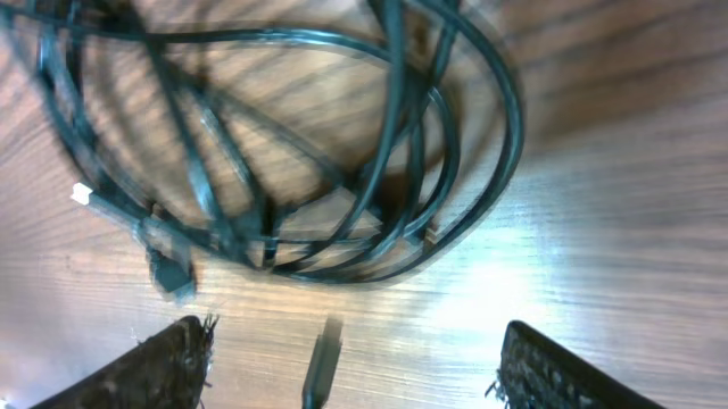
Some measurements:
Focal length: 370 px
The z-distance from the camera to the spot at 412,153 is 12.4 cm.
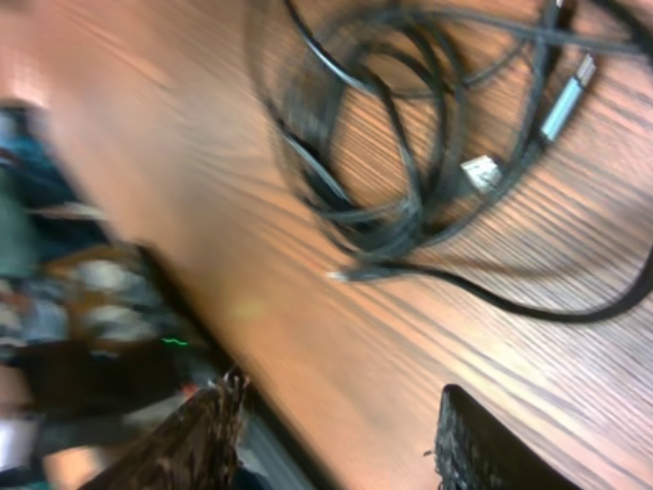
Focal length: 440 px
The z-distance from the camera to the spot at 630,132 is 14.4 cm.
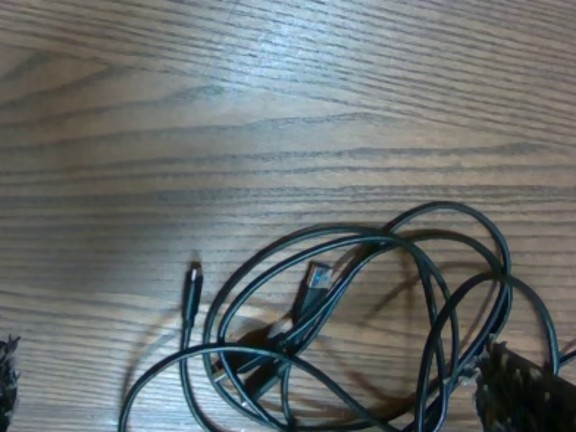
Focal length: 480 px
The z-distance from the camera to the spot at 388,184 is 27.1 cm.
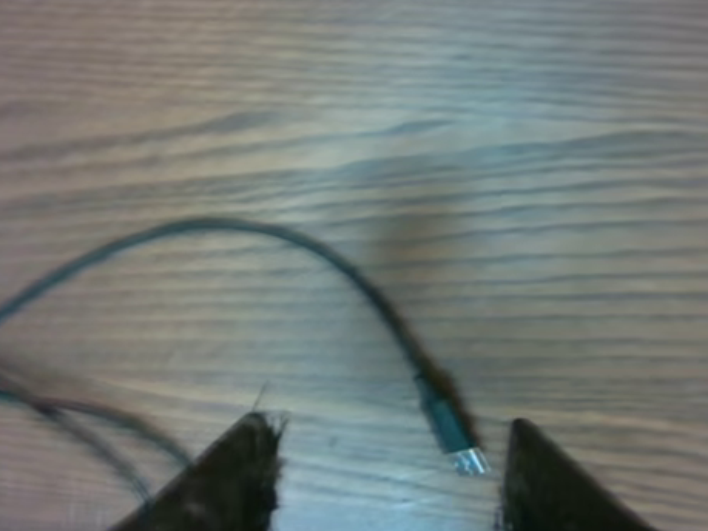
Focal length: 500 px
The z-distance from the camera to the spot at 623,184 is 19.3 cm.
